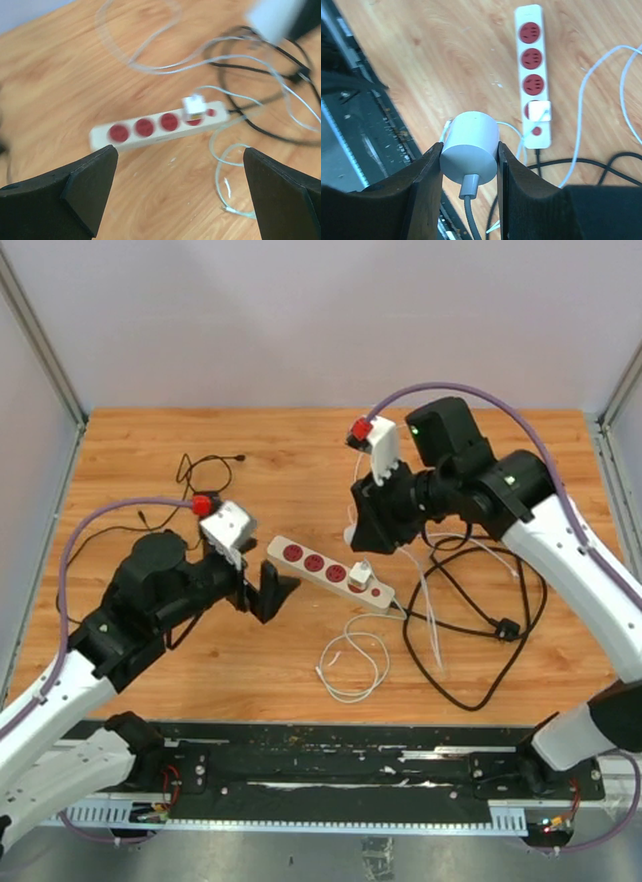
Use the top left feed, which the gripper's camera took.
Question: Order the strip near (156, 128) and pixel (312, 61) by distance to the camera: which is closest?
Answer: The strip near (156, 128) is nearer.

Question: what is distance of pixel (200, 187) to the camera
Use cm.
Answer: 36.5 cm or so.

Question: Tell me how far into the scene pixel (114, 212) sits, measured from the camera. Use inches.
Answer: Its depth is about 13.9 in.

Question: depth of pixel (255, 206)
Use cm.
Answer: Somewhere near 11.8 cm.

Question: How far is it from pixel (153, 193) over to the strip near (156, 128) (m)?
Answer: Estimated: 0.112 m.

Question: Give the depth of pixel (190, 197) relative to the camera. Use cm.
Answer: The camera is 35.8 cm from pixel (190, 197).

